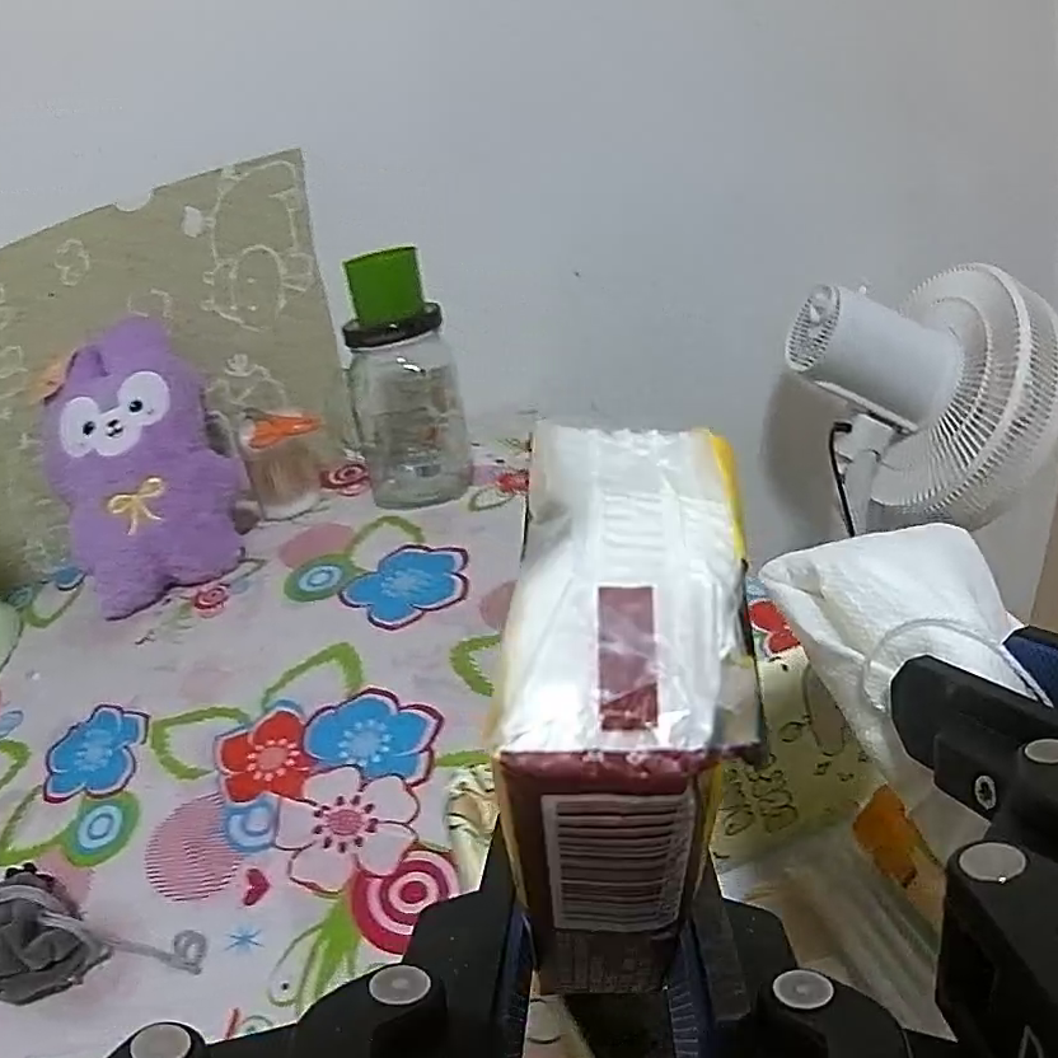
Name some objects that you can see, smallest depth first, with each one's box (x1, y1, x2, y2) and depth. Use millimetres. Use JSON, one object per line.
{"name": "white plastic bag", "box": [760, 524, 1048, 861], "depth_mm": 142}
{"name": "purple plush toy", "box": [41, 317, 243, 618], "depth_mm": 481}
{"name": "clear glass jar", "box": [343, 304, 472, 507], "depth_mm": 528}
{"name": "small orange-lidded jar", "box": [242, 411, 323, 520], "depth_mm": 557}

